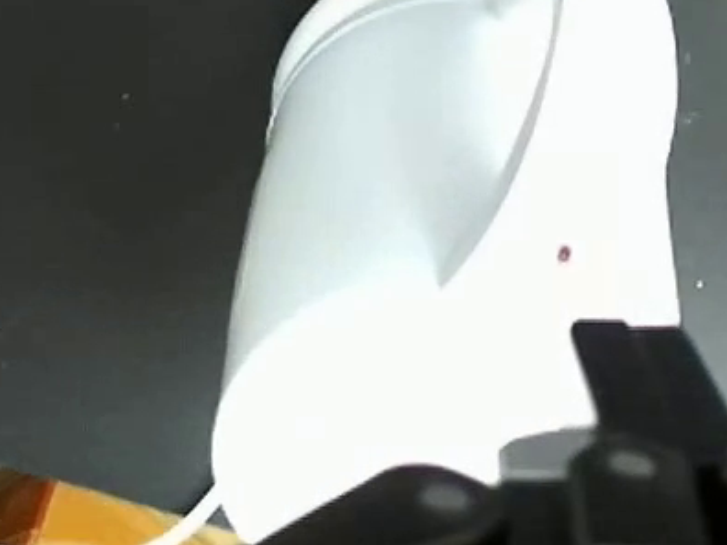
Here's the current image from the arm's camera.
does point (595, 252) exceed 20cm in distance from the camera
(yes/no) yes
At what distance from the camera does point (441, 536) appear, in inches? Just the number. 4.5
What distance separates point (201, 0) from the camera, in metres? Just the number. 0.462
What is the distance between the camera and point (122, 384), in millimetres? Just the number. 578
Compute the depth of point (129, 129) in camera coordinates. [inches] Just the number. 19.6
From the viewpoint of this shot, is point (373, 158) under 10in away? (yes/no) no
